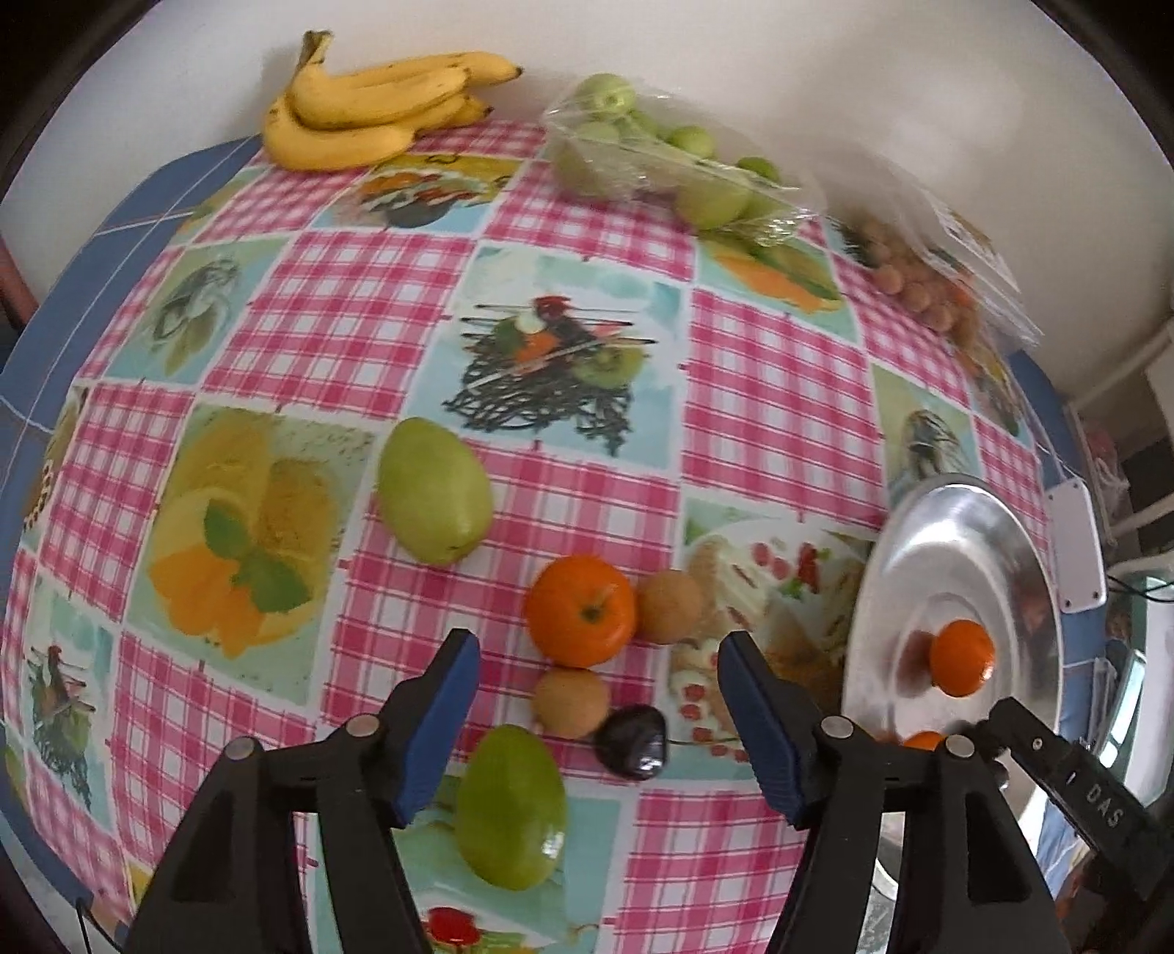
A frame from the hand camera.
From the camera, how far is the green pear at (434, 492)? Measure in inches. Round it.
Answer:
~5 in
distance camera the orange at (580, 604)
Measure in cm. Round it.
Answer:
~14 cm
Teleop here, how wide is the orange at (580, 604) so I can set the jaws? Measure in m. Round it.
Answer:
~0.04 m
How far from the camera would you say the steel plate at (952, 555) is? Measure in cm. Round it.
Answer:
~21 cm
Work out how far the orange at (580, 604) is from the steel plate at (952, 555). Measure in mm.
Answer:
~230 mm
